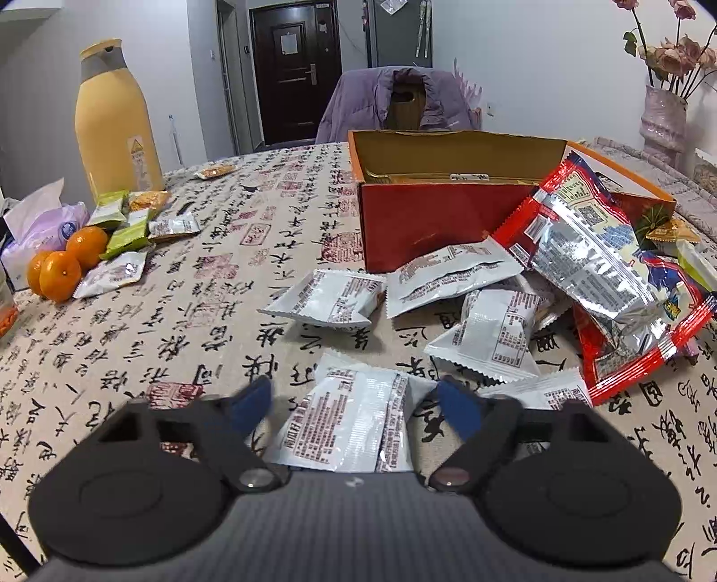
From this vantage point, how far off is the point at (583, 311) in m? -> 0.160 meters.
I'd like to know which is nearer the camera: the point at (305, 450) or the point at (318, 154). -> The point at (305, 450).
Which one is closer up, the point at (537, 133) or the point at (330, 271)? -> The point at (330, 271).
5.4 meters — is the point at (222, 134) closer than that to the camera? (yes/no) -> Yes.
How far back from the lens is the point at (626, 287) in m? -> 0.131 meters.
